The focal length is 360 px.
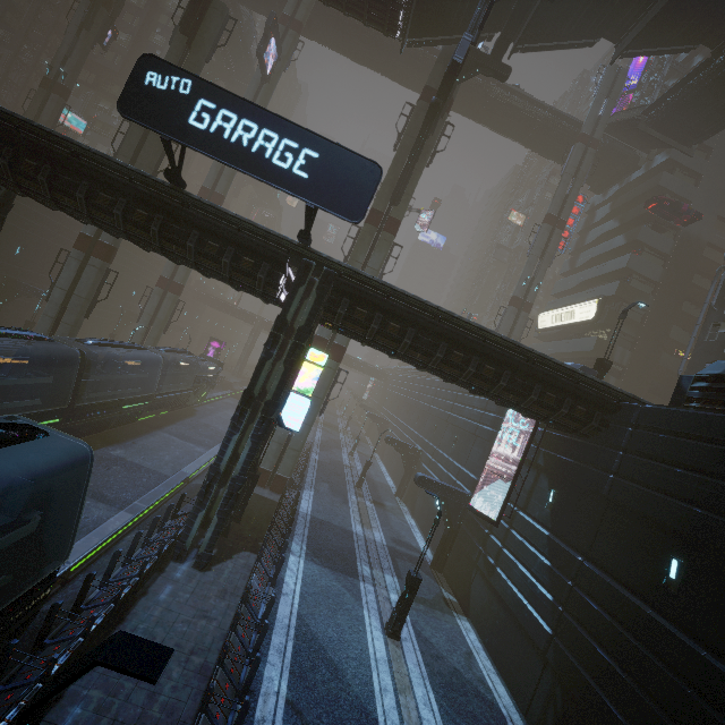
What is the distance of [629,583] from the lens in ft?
36.9

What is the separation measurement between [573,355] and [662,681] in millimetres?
34479

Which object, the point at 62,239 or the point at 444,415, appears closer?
the point at 444,415

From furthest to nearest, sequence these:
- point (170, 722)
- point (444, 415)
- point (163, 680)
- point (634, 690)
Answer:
point (444, 415) → point (634, 690) → point (163, 680) → point (170, 722)

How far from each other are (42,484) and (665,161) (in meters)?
52.8

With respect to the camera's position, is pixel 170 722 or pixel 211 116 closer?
pixel 170 722

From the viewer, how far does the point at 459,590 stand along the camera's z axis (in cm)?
1956

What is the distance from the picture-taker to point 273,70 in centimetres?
3338

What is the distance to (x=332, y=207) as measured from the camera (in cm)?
1096

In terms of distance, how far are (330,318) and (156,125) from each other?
25.4 ft

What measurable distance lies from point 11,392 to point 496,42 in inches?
1296

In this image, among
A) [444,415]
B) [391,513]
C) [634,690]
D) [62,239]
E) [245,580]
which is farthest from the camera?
[62,239]

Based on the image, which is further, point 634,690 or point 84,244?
point 84,244

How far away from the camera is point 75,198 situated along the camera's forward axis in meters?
12.8

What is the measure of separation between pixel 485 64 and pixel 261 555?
1212 inches

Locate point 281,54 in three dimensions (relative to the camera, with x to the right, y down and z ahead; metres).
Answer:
(-7.54, -28.63, 33.75)

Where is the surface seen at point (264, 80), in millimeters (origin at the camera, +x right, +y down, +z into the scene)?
(-8887, -25529, 32875)

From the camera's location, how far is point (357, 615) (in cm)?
1445

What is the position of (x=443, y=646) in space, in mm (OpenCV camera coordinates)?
(3322, 11638, 14867)

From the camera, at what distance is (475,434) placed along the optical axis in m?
25.1

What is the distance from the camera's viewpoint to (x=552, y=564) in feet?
46.7

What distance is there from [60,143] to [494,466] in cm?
2407

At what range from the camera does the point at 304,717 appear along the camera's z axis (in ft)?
31.1
